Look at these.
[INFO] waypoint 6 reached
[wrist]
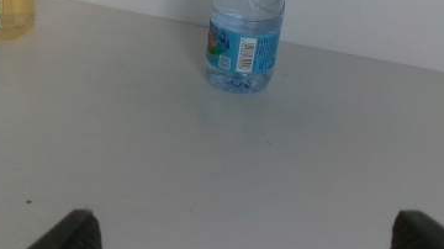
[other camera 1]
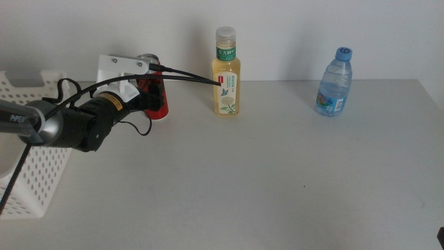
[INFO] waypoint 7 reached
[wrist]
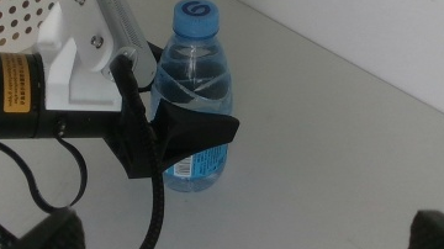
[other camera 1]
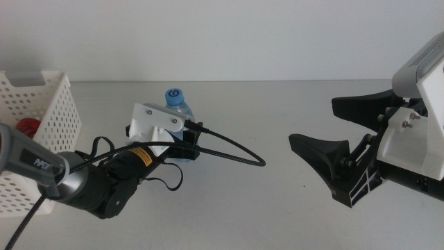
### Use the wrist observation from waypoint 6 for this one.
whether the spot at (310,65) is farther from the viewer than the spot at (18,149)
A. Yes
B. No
A

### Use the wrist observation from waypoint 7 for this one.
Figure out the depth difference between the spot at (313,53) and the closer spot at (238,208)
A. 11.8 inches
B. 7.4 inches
B

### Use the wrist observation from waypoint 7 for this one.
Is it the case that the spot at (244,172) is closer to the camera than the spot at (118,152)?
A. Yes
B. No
B

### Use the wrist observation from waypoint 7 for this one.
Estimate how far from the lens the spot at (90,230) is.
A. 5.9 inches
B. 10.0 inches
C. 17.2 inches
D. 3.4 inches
C

